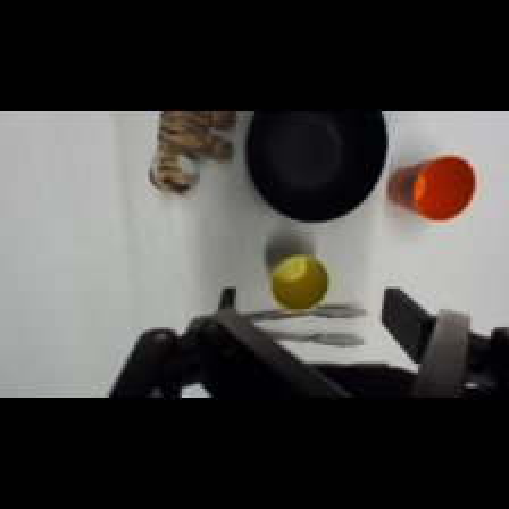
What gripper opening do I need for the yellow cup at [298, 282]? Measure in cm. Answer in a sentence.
From the image, the width of the yellow cup at [298, 282] is estimated at 8.4 cm.
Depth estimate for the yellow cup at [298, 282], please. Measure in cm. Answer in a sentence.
The distance between the lens and the yellow cup at [298, 282] is 42.7 cm.
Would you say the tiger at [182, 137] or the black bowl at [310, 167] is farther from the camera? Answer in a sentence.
Between the tiger at [182, 137] and the black bowl at [310, 167], the more distant from the lens is the black bowl.
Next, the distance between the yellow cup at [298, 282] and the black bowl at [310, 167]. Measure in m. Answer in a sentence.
distance from the yellow cup at [298, 282] to the black bowl at [310, 167] is roughly 0.174 m
